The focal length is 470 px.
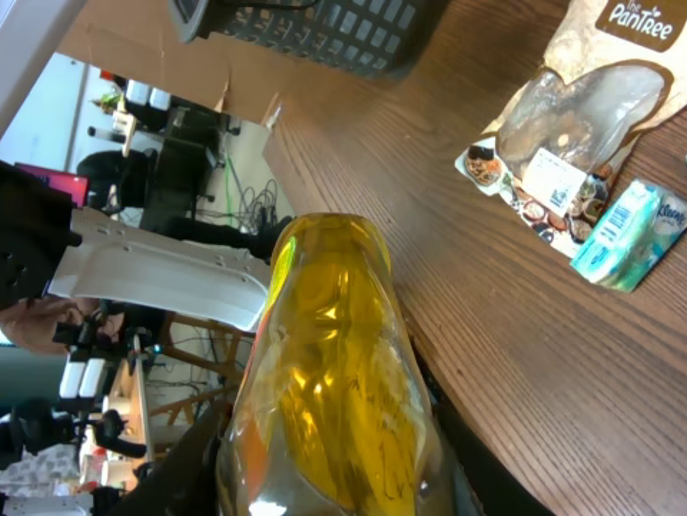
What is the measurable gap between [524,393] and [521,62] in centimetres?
32.5

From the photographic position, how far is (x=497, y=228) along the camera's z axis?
46.2 cm

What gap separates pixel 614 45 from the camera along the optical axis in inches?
14.59

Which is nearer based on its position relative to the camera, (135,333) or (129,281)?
(129,281)

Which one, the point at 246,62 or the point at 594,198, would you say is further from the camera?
the point at 246,62

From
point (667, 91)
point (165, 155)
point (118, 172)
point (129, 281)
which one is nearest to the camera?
point (667, 91)

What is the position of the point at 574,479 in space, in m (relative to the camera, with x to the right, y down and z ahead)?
(0.181, 0.173, 0.359)

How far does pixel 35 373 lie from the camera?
4.498m

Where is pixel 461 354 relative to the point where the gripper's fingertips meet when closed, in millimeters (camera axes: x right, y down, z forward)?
(120, 64, 378)

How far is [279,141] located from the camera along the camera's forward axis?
96.1cm

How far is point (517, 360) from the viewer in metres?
0.419

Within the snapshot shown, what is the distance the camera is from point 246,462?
7.6cm

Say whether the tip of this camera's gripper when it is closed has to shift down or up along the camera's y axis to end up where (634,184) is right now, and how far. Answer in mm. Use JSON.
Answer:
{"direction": "up", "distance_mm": 84}

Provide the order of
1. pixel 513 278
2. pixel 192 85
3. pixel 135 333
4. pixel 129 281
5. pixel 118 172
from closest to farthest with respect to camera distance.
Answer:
pixel 129 281, pixel 513 278, pixel 192 85, pixel 135 333, pixel 118 172

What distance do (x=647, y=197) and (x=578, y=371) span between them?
15.0 cm

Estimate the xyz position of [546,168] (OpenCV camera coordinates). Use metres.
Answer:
(0.170, -0.075, 0.386)

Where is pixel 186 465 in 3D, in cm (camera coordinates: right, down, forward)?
(-2.3, 3.0, 6.7)

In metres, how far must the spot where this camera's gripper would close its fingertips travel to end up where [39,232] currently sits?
0.343

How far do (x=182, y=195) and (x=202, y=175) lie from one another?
0.992 feet

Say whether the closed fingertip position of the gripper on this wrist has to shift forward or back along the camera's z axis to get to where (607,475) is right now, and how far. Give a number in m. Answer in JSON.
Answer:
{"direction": "forward", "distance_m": 0.245}

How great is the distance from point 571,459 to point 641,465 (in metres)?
0.052

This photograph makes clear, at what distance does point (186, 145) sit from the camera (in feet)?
16.004

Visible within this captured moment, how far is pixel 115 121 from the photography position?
4578 mm

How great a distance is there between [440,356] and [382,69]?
37.4 centimetres

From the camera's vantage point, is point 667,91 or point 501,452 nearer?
point 667,91

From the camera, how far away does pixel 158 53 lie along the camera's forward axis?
85.5cm

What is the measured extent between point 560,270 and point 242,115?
2.607 ft
